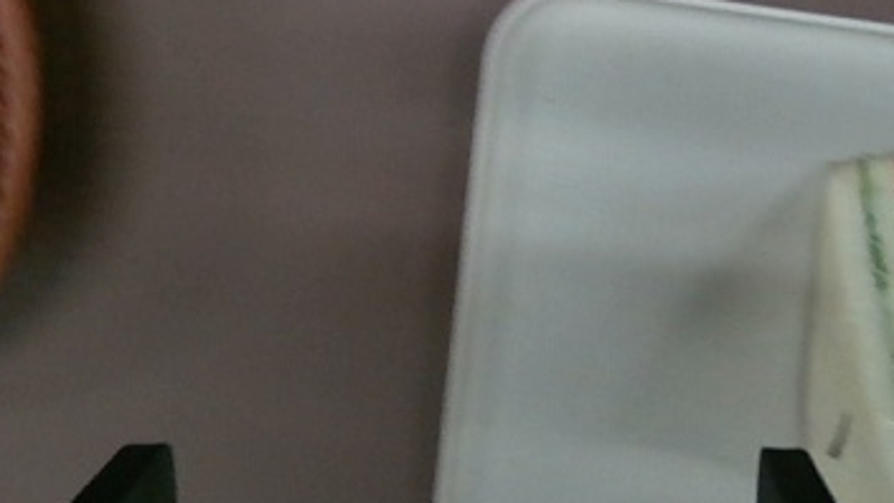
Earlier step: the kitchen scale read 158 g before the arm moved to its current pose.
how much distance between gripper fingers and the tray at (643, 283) roughly 23.8 cm
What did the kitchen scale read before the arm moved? The kitchen scale read 158 g.
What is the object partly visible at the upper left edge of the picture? It is a reddish-brown object with a curved edge, mostly out of view.
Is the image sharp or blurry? Blurry
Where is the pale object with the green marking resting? In the white tray
